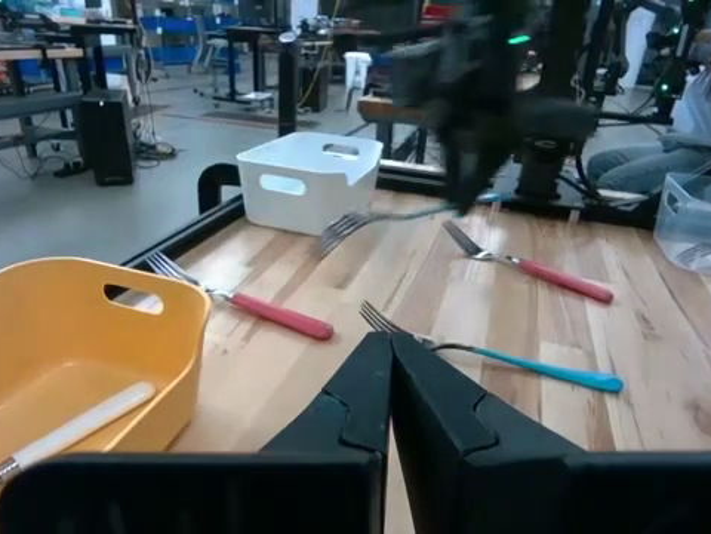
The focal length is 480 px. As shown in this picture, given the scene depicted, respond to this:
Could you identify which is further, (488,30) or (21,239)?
(21,239)

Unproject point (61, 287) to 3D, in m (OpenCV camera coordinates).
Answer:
(-0.194, 0.013, 0.311)

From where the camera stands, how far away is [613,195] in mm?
728

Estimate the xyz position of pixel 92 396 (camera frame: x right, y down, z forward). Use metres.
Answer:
(-0.170, 0.084, 0.304)

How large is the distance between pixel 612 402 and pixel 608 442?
0.141 ft

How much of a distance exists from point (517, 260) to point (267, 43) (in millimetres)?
4550

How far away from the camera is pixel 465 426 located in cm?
6.4

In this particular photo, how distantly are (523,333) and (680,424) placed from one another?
0.417ft

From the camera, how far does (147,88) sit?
4676mm

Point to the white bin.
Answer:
[308, 181]

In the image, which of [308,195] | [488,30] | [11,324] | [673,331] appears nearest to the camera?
[11,324]

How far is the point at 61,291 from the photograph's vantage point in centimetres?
31.2

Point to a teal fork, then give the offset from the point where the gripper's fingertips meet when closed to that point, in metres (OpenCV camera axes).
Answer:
(492, 358), offset (0.097, 0.050, 0.261)

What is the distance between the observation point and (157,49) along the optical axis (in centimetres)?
482.0

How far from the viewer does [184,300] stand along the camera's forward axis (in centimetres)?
29.0

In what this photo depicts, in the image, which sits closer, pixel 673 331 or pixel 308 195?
pixel 673 331

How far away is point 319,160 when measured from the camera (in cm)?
71.0

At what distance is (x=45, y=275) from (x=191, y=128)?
4855mm

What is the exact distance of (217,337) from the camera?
1.238ft

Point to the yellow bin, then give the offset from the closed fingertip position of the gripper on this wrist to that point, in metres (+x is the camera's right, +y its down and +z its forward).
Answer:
(12, 365), offset (-0.226, 0.042, 0.188)
